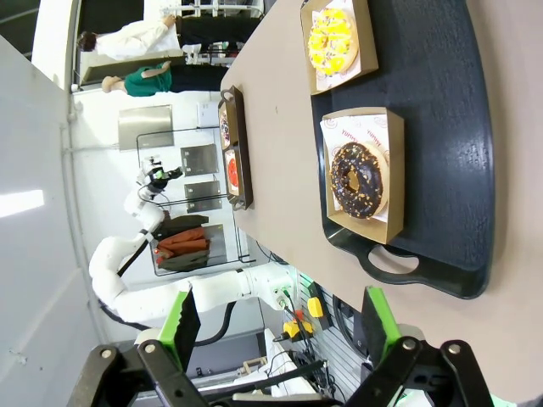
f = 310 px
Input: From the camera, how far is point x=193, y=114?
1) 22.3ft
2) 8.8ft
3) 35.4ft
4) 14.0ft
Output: 4) 14.0ft
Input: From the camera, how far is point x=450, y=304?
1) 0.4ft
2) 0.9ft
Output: 2) 0.9ft
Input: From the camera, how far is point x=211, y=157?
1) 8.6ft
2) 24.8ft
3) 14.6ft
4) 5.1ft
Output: 3) 14.6ft
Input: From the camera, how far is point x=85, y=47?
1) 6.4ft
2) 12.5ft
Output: 1) 6.4ft
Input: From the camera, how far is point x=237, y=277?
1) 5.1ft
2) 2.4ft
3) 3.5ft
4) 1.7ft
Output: 3) 3.5ft
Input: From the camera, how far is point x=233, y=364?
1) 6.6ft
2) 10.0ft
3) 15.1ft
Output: 3) 15.1ft
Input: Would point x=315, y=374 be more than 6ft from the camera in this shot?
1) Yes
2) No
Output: 2) No
